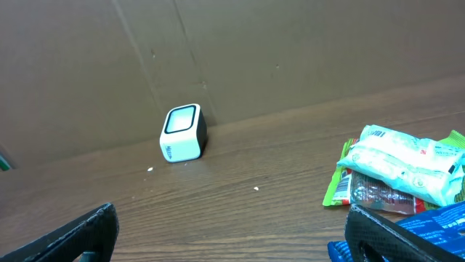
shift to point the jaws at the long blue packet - right 17.3 cm and down 8.3 cm
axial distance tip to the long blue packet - 7.4 cm
